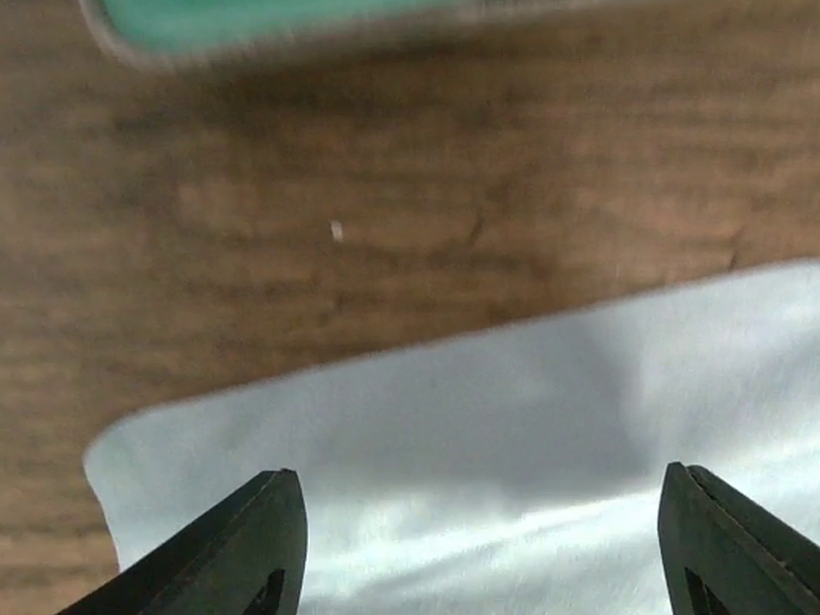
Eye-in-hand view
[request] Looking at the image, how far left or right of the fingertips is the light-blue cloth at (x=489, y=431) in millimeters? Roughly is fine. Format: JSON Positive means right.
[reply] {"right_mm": 1}
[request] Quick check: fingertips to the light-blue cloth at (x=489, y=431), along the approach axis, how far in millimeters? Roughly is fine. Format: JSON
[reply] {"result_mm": 13}
